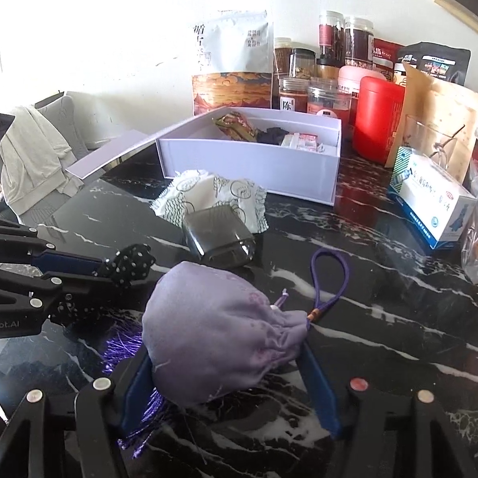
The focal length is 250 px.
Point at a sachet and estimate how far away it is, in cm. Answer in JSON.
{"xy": [219, 331], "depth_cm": 8.9}
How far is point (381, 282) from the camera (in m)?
0.179
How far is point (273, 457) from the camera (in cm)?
10.4
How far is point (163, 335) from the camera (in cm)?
8.8
